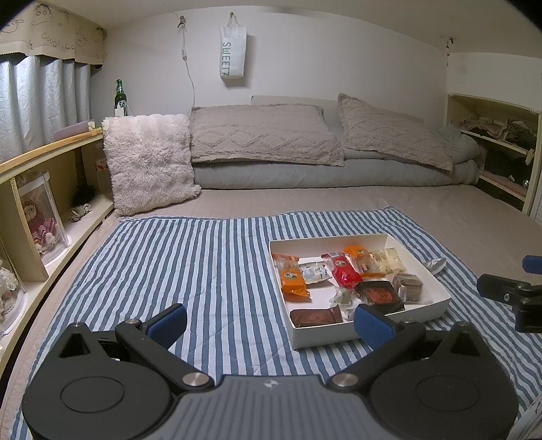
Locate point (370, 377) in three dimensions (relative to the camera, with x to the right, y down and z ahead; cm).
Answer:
(2.8, 3.7, 6.0)

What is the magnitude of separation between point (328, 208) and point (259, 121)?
55.4cm

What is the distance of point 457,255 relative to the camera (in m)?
0.619

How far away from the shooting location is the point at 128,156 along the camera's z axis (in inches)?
28.99

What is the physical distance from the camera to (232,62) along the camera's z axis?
1.021 metres

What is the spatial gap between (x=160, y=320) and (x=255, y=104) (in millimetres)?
1412

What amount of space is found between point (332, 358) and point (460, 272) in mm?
436

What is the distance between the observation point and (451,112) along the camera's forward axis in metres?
1.335

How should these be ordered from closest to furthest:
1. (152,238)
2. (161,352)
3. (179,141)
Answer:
(161,352)
(152,238)
(179,141)

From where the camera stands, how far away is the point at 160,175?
0.824m

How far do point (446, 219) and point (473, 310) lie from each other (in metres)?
0.581

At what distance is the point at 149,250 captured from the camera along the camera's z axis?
1.951ft

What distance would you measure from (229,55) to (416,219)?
1.170 metres

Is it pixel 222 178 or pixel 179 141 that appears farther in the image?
pixel 222 178

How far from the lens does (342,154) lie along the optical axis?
1.132 meters

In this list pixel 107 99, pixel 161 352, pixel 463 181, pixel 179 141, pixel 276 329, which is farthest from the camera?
pixel 463 181

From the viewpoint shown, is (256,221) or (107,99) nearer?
(256,221)

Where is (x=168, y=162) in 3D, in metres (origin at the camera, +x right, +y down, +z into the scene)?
(-0.378, -0.313, 0.844)

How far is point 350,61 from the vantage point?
116.6cm

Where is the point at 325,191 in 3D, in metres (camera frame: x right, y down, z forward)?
(0.249, -0.251, 1.105)

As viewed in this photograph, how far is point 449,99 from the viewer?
1282 millimetres

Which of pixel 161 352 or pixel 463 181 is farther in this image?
pixel 463 181

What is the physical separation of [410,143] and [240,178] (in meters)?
0.944
